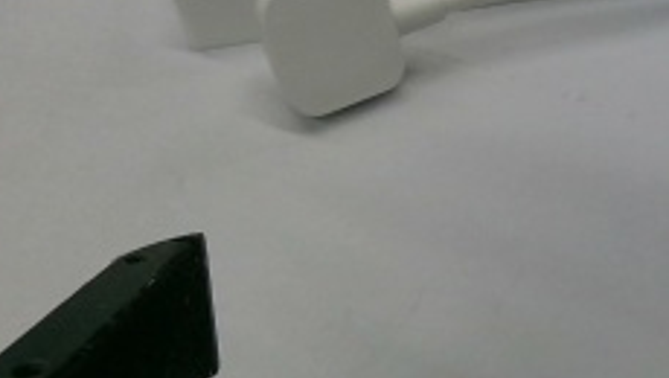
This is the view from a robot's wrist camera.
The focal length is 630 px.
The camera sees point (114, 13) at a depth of 25 cm.
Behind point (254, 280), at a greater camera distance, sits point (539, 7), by 5 cm.
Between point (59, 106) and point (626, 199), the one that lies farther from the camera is point (59, 106).
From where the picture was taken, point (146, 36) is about 23 cm away.
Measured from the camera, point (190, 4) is 21 cm away.
